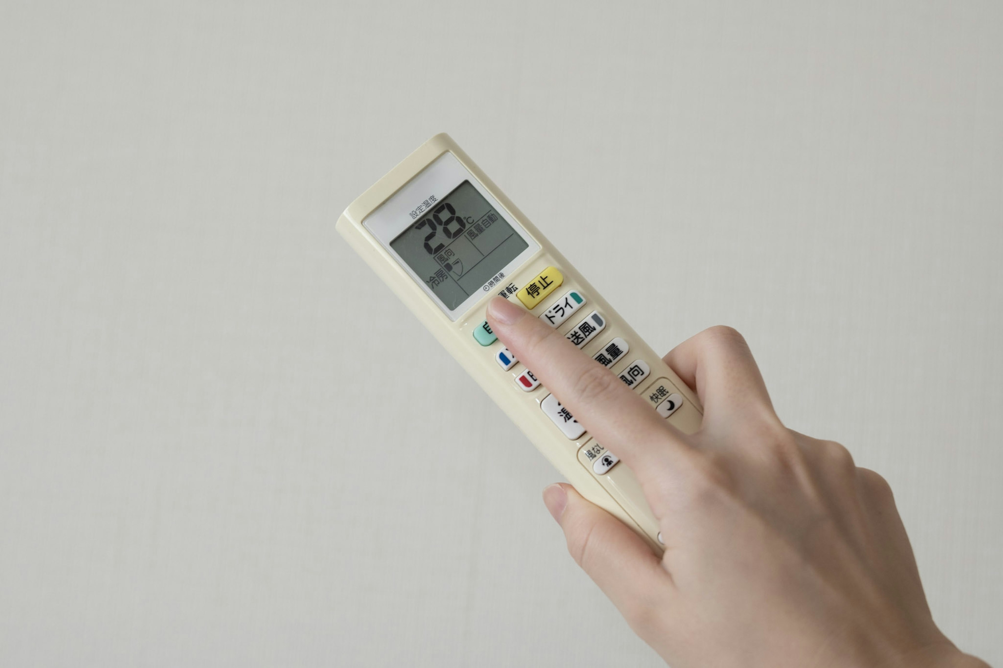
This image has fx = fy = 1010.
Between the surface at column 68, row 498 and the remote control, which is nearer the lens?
The remote control is closer.

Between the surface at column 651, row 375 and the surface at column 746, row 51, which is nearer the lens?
The surface at column 651, row 375 is closer.

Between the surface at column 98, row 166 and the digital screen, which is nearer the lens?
The digital screen is closer.

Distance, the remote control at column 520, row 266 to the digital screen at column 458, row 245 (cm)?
2.2 centimeters or so.

